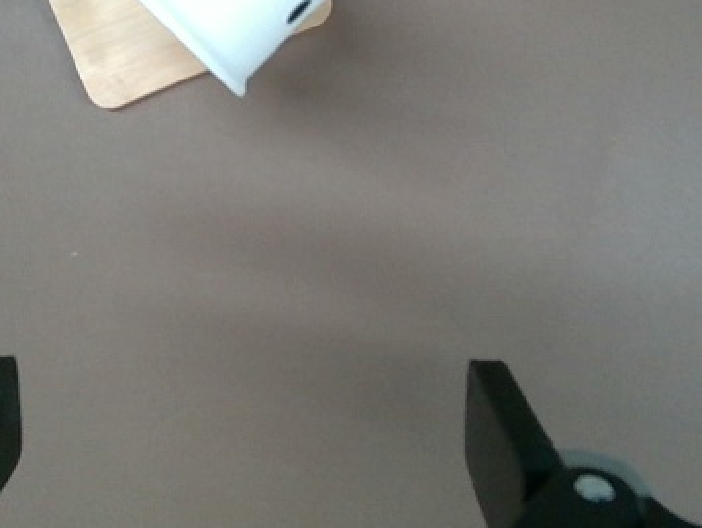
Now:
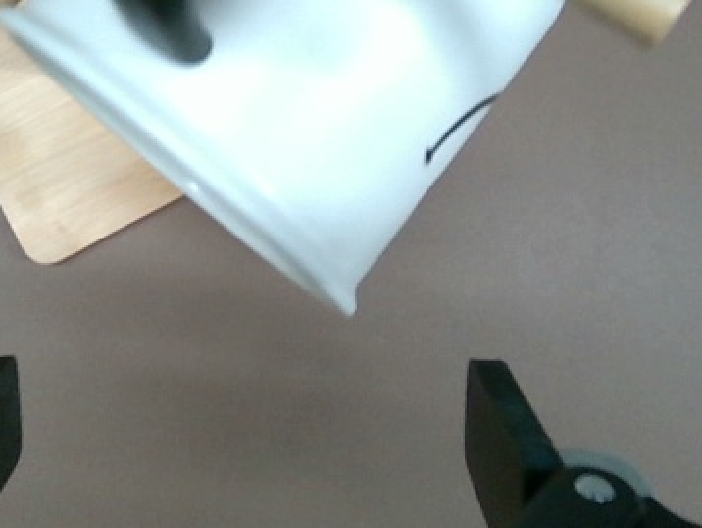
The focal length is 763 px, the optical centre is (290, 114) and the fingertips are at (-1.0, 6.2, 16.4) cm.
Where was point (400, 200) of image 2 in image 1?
[268, 9]
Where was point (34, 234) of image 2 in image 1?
[97, 83]
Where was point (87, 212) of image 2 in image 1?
[141, 70]
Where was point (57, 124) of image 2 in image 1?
out of view
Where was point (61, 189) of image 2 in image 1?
[121, 49]
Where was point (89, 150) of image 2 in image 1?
[144, 18]
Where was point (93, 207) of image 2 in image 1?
[146, 65]
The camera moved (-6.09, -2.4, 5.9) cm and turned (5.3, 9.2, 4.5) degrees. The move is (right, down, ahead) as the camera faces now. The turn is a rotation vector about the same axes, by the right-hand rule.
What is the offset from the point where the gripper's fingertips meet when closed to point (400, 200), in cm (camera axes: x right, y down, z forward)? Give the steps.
Same point in image 1: (268, 9)
Lens distortion: small
Corrected for the turn = (268, 9) rotated by (-5.3, -9.2, -4.5) degrees = (139, 86)
Disparity in x = 139 - 400 = -261 px
Pixels from centre = 139 - 290 = -151 px
Depth = (focal length * move right - pixels from centre * move ahead) / disparity = (763 * (-6.09) - (-151) * 5.9) / (-261) = (-4646.67 - (-890.9)) / (-261) = -3755.77 / (-261) = 14.4 cm
Right of the camera = (x - centre x) * depth / focal length = (400 - 290) * 14.4 / 763 = 2.1 cm
Down from the camera = (y - centre y) * depth / focal length = (200 - 114) * 14.4 / 763 = 1.6 cm
From the fingertips = (right, down, depth) - fingertips = (2.1, 1.6, 14.4) - (-1.0, 6.2, 16.4) = (3.1, -4.6, -2.0) cm
Would closing now pinch that exact spot? no
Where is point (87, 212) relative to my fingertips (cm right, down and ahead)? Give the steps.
Same point in image 1: (141, 70)
Lens distortion: small
Corrected for the turn = (141, 70) rotated by (-5.3, -9.2, -4.5) degrees = (8, 158)
Disparity in x = 8 - 87 = -79 px
Pixels from centre = 8 - 290 = -282 px
Depth = (focal length * move right - pixels from centre * move ahead) / disparity = (763 * (-6.09) - (-282) * 5.9) / (-79) = (-4646.67 - (-1663.8)) / (-79) = -2982.87 / (-79) = 37.8 cm
Right of the camera = (x - centre x) * depth / focal length = (87 - 290) * 37.8 / 763 = -10.1 cm
Down from the camera = (y - centre y) * depth / focal length = (212 - 114) * 37.8 / 763 = 4.9 cm
From the fingertips = (right, down, depth) - fingertips = (-10.1, 4.9, 37.8) - (-1.0, 6.2, 16.4) = (-9.1, -1.3, 21.4) cm
Would closing now pinch that exact spot? no
